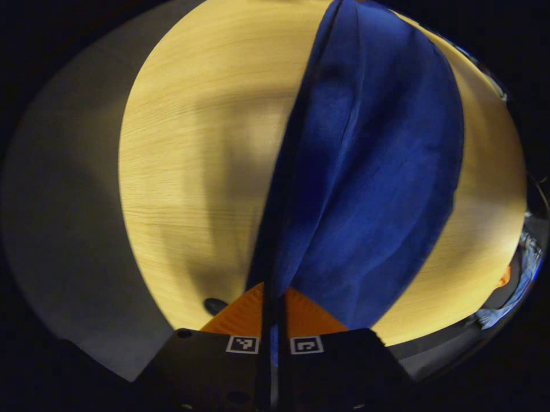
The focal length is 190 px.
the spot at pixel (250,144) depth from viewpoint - 159 millimeters
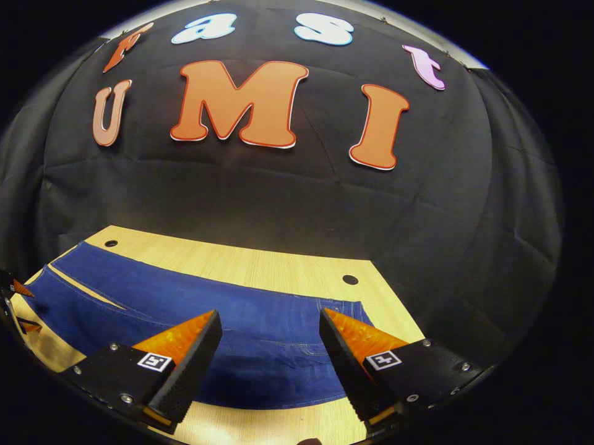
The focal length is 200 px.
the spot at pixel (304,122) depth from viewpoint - 404 millimeters
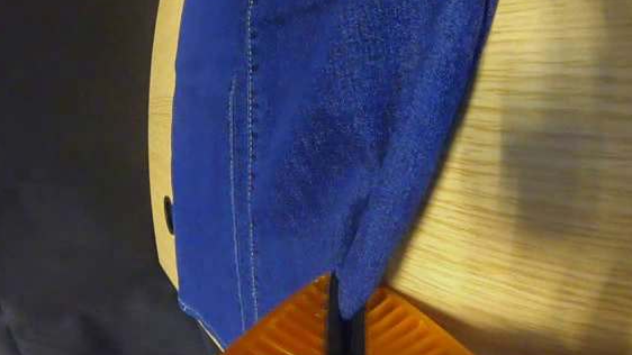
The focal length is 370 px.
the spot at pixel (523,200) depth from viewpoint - 90 millimeters
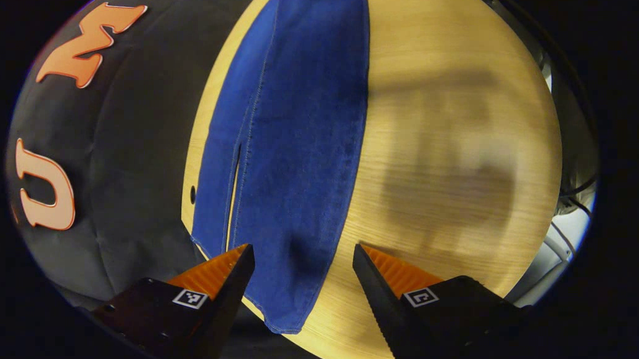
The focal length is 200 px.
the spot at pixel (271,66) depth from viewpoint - 266 millimeters
